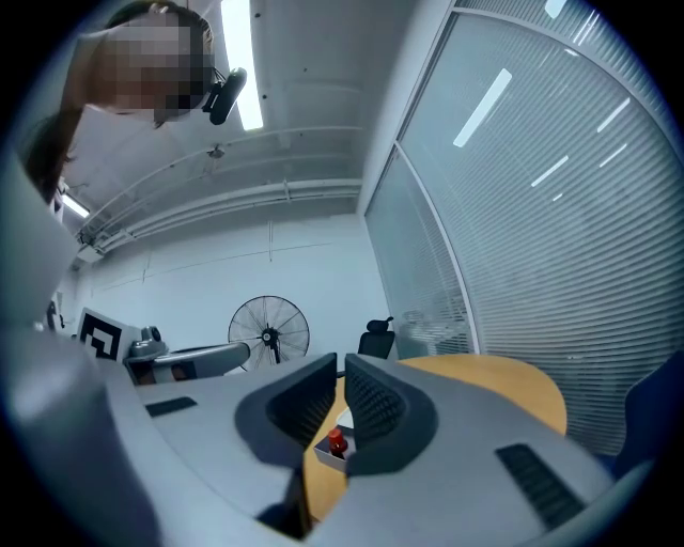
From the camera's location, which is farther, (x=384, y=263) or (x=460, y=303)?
(x=384, y=263)

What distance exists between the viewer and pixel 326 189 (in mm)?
2022

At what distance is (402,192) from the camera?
4.070 feet

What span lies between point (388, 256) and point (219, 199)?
2.191 m

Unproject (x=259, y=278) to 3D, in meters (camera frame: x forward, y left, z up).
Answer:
(1.964, 1.134, -0.057)

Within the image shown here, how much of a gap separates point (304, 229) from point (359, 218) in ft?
2.715

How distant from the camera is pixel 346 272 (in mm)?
2077

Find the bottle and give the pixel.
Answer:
[338, 441]

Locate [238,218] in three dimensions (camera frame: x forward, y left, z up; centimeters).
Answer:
(220.5, 169.0, 88.0)

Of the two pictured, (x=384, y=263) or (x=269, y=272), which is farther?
(x=269, y=272)

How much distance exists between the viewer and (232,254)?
2.014m

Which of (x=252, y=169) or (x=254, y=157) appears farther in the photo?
(x=252, y=169)

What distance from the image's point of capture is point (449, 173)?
746 mm

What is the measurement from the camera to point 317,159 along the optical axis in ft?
6.941

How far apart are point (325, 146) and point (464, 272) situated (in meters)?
2.542

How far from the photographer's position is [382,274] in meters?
1.887

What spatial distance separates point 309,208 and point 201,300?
207.5 cm

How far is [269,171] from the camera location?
2.236m
